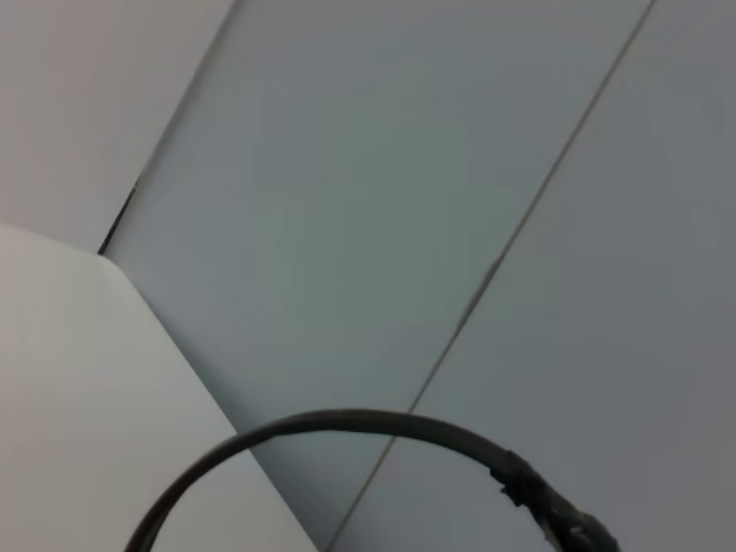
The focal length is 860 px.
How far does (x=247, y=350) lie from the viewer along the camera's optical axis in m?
0.639

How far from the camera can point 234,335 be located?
2.145 feet

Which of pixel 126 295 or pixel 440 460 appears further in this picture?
pixel 126 295

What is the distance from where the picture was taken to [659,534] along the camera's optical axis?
1.292 feet

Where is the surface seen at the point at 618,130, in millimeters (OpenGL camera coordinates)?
(136, 79, -466)

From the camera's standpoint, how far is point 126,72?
72.8 cm

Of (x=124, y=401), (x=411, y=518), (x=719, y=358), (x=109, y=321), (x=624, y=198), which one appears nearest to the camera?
(x=719, y=358)

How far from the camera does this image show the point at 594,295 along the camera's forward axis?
17.71 inches

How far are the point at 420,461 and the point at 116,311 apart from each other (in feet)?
1.011

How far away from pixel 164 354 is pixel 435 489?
0.268m

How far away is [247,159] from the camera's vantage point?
695 mm

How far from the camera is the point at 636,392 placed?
1.375 feet

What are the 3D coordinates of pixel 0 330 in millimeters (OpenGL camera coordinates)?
(-233, -34, -558)

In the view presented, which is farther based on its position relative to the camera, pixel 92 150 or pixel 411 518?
pixel 92 150

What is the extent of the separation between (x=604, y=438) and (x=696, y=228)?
0.112m

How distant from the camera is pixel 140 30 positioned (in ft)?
2.358

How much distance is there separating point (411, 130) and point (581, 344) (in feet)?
0.666

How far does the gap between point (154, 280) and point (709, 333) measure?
0.484 m

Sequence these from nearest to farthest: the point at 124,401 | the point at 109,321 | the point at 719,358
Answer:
the point at 719,358, the point at 124,401, the point at 109,321

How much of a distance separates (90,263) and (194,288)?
123mm

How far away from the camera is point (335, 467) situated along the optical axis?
0.550m

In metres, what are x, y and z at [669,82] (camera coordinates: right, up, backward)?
(0.158, 0.102, -0.451)

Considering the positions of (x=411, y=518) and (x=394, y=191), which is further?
(x=394, y=191)
